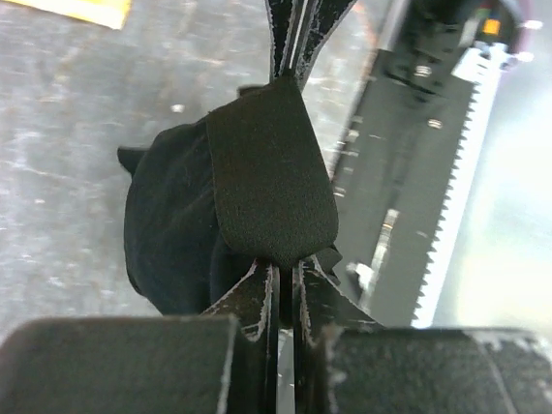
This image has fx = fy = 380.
Question: I'd like the distance from the camera to the surface at (306, 296).
Answer: 0.089m.

Question: I'd like the distance from the camera to the surface at (371, 86).
Answer: 0.367m.

Question: I'd like the distance from the camera to the surface at (279, 215).
Answer: 0.118m.

